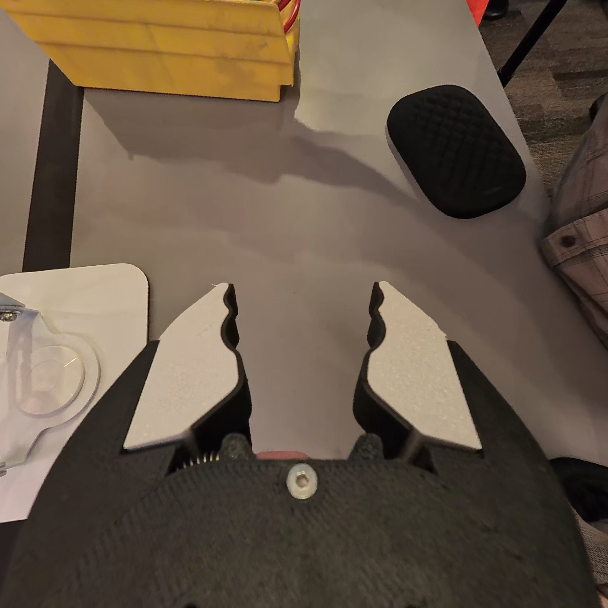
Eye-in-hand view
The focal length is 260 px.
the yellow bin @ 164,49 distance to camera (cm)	28
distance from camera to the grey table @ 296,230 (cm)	30
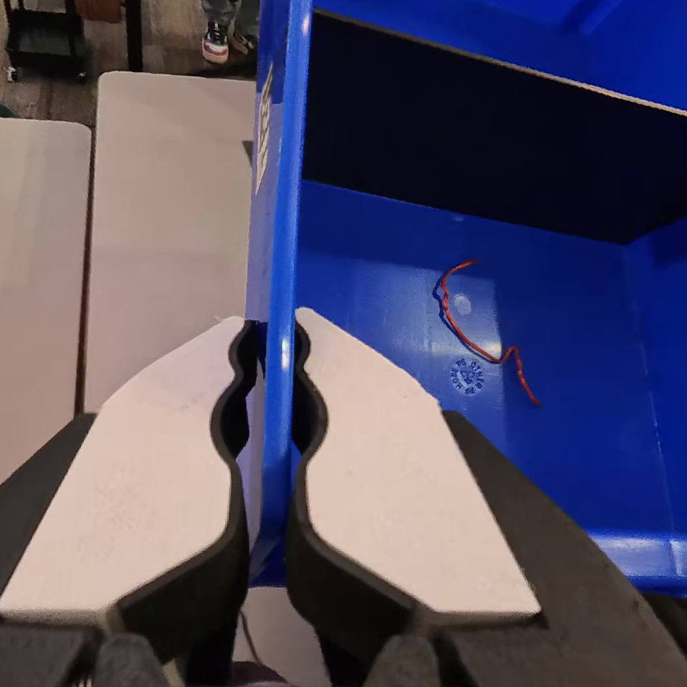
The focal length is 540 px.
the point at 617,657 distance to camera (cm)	6
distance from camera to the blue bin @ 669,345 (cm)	25
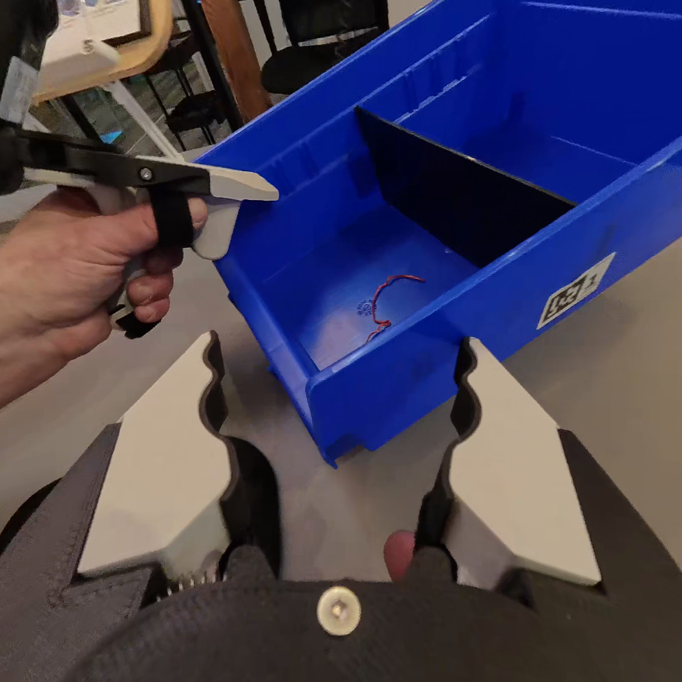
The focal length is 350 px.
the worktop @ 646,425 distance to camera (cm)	19
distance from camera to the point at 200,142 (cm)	310
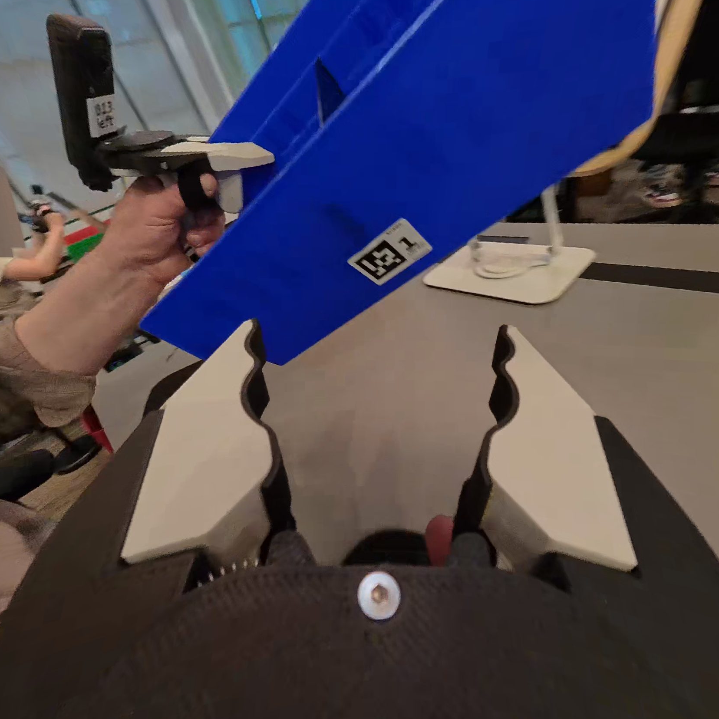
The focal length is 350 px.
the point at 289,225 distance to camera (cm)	17
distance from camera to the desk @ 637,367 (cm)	33
